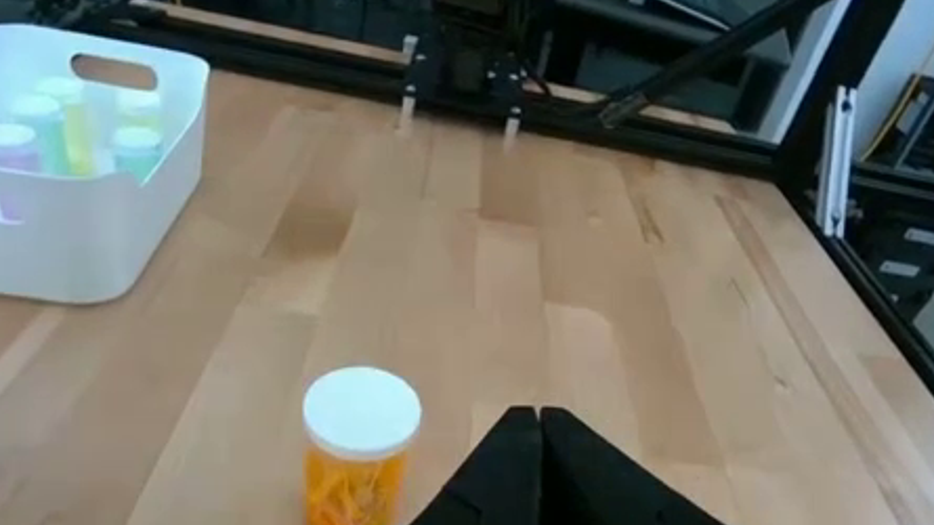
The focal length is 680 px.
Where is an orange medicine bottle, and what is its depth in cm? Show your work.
Location: (359, 404)
Endpoints: (307, 456), (406, 456)
Apparent size = 406 - 307 = 99 px
Actual size ~ 3.7 cm
Distance = focal length * actual size / apparent size = 680 * 3.7 / 99 = 25.4 cm
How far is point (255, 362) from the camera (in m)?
0.36
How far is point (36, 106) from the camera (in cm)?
39.5
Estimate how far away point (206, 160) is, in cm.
52.7
